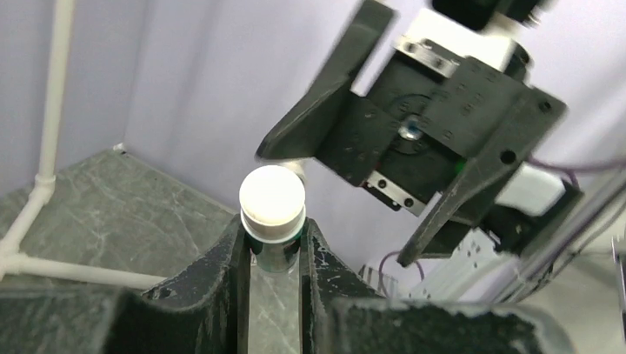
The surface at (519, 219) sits 51.6 centimeters from the camera.
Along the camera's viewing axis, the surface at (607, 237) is 77.0 centimeters out.
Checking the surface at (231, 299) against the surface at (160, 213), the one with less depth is the surface at (231, 299).
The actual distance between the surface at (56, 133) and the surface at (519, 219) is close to 75.8 centimeters.
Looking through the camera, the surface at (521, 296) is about 84.6 centimeters away.
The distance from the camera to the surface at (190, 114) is 89.6 centimeters.
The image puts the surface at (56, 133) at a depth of 64.4 centimeters.
